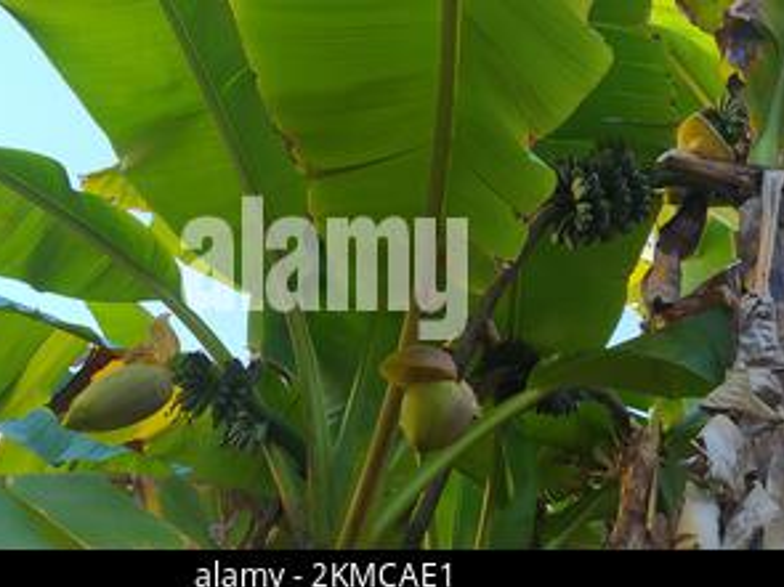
> would the bunch of green bananas @ (601, 197) be more than 0.1 m across
yes
> Estimate, in the real 3D scene, the distance from the banana plant trunk @ (761, 383) to the bunch of green bananas @ (601, 197). No need to be exact. Reply in plain English.
It comes to 0.8 m.
> checking depth order, the banana plant trunk or the bunch of green bananas @ (601, 197) nearer the camera? Reply in plain English.
The banana plant trunk is in front.
